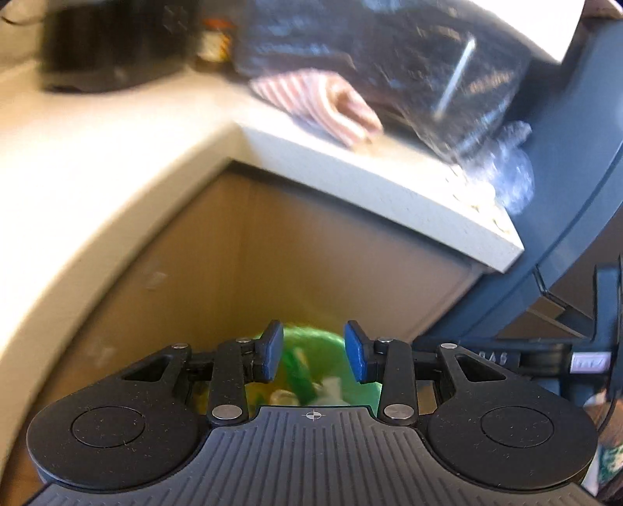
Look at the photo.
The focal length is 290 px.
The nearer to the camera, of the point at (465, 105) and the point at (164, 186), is the point at (164, 186).
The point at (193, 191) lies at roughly 28.4 centimetres from the camera.
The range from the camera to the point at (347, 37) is 32.7 centimetres.
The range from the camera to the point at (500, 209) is 38.7 centimetres.
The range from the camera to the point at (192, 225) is 32.3 centimetres.
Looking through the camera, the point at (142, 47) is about 29.0 centimetres away.
